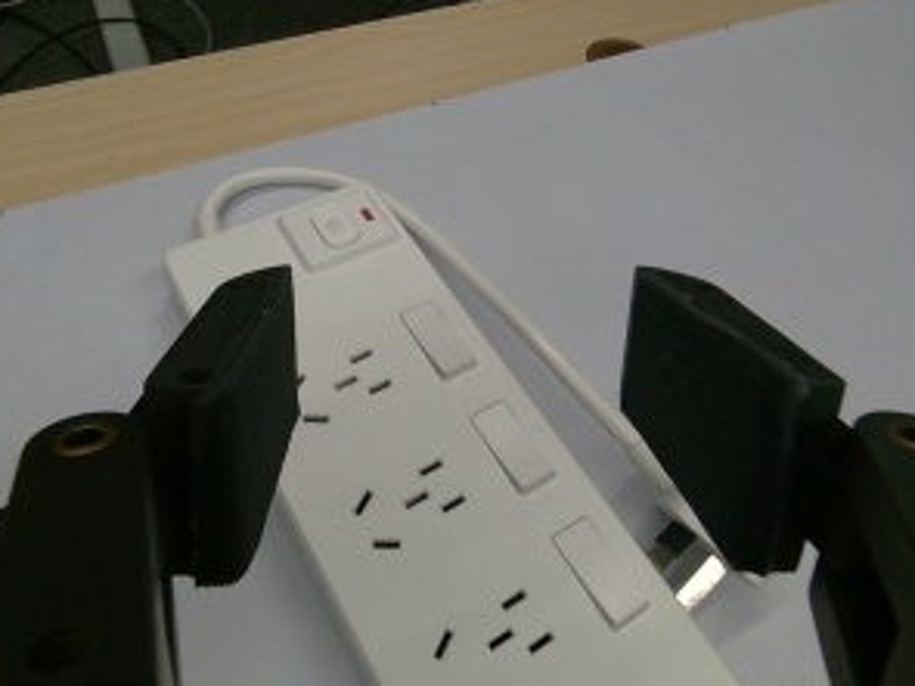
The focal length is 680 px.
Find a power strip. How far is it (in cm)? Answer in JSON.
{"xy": [494, 585], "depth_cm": 18.9}
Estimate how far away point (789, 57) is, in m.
0.394
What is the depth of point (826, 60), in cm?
39.7
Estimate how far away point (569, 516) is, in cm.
20.2
